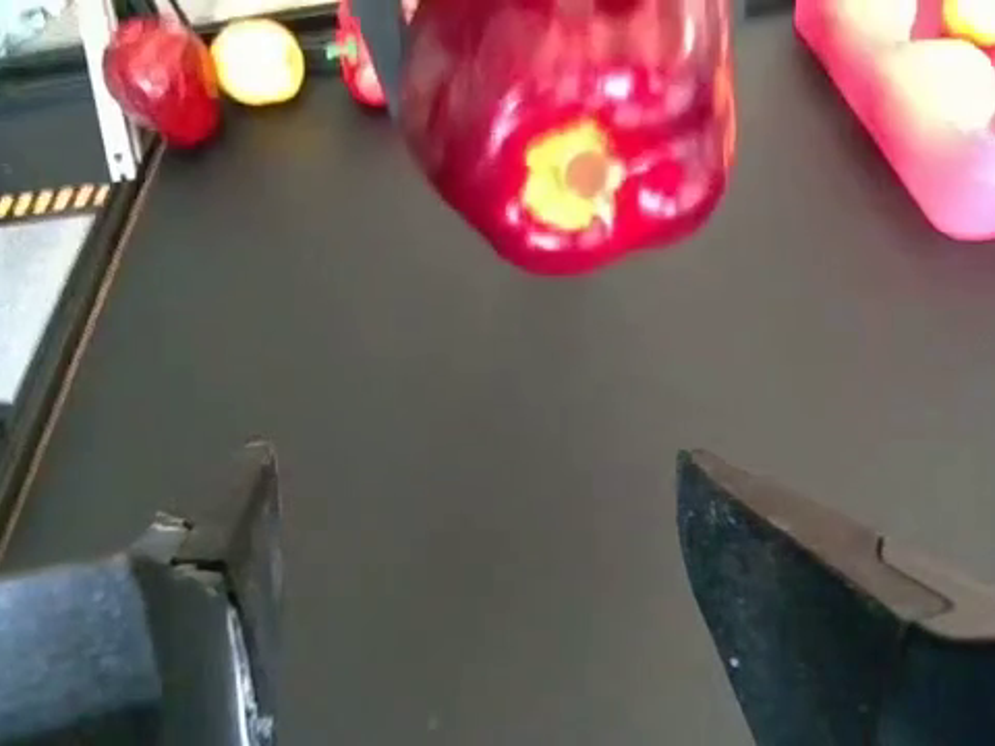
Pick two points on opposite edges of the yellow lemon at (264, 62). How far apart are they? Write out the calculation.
True size ≈ 6.4 cm
Edges: (216, 62), (303, 62)
Size in the image = 303 - 216 = 87 px
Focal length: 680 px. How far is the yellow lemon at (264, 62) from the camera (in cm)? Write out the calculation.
Depth = focal length × true size / size in the image = 680 × 6.4 / 87 = 50.0 cm
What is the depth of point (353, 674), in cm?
28.3
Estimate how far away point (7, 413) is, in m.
0.392
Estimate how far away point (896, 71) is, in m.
0.377
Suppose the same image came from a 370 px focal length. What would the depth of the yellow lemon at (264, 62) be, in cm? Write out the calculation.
Depth = focal length × true size / size in the image = 370 × 6.4 / 87 = 27.2 cm
